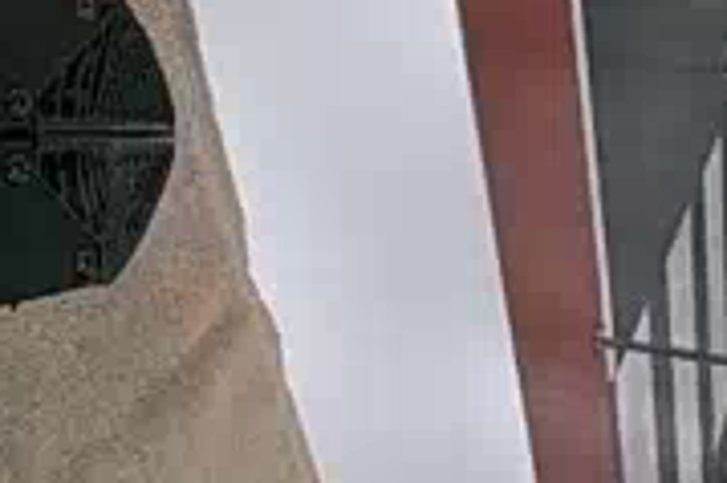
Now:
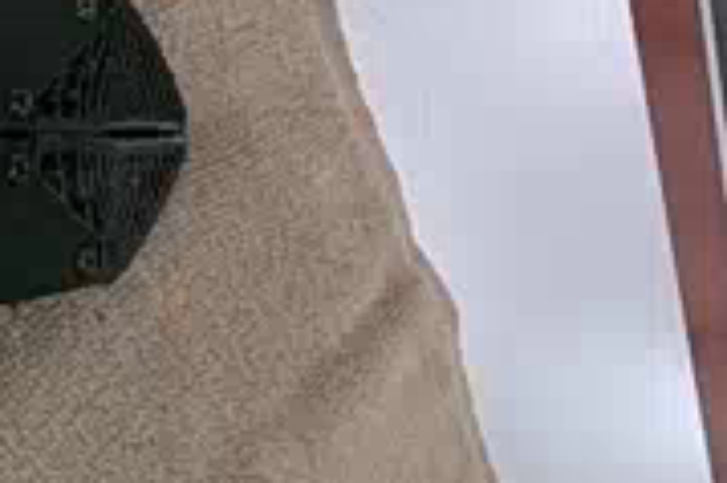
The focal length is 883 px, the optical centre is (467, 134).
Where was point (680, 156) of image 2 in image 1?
[548, 164]
